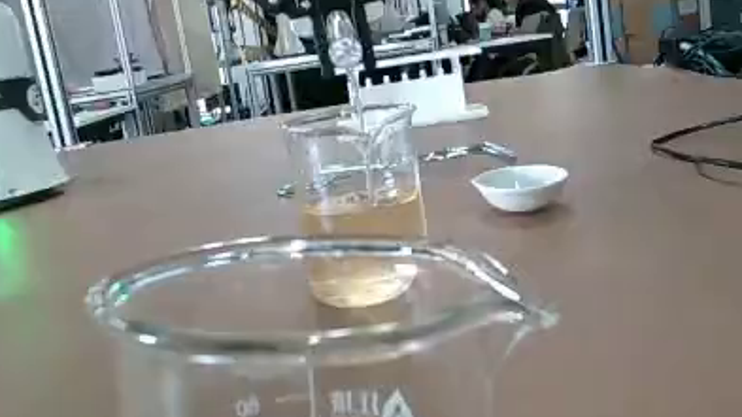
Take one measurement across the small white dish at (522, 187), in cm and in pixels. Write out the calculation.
True size ≈ 5.7 cm
Opposite edges: (478, 188), (561, 188)
Apparent size = 561 - 478 = 83 px
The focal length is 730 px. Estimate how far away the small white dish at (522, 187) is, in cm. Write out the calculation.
Distance = focal length · true size / apparent size = 730 · 5.7 / 83 = 50.1 cm
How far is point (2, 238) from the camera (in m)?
0.71
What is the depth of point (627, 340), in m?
0.31
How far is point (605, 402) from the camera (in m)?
0.27
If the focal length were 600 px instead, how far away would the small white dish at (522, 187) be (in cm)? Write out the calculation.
Distance = focal length · true size / apparent size = 600 · 5.7 / 83 = 41.2 cm
